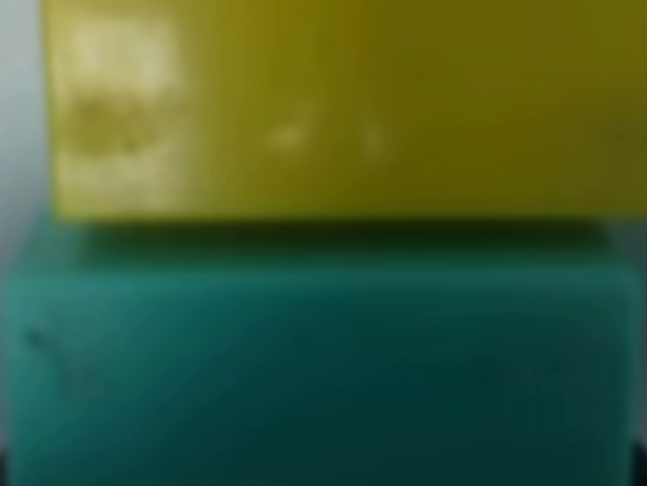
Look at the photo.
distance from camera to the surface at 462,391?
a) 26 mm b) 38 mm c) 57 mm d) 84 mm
d) 84 mm
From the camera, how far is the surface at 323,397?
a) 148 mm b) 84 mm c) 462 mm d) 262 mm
b) 84 mm
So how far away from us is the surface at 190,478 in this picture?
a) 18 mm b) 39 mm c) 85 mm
c) 85 mm
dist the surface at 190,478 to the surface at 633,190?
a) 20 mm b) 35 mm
b) 35 mm
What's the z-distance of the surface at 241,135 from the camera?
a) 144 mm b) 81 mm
b) 81 mm
